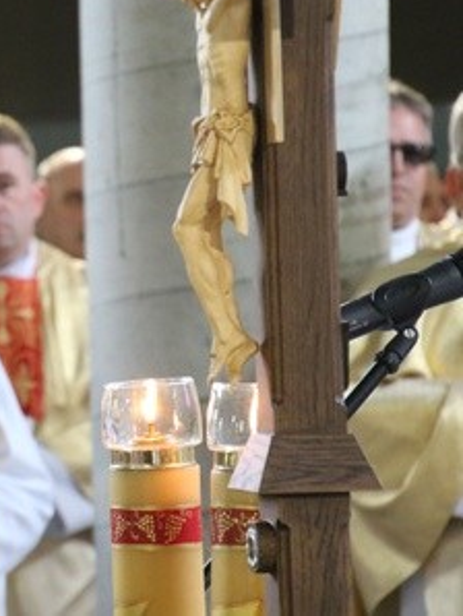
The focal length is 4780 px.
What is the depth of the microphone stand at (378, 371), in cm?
574.6
